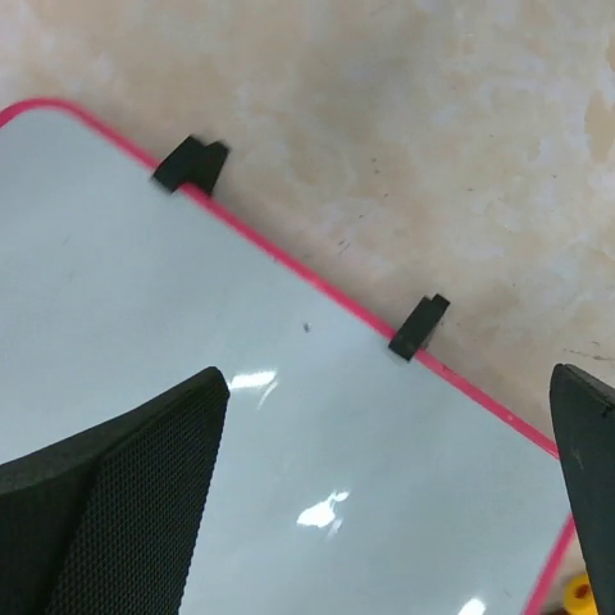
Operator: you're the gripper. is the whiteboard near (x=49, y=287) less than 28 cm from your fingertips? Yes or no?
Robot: Yes.
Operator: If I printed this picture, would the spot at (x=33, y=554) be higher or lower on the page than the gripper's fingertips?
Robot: Lower.
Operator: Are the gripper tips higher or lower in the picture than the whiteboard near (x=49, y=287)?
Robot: Lower.
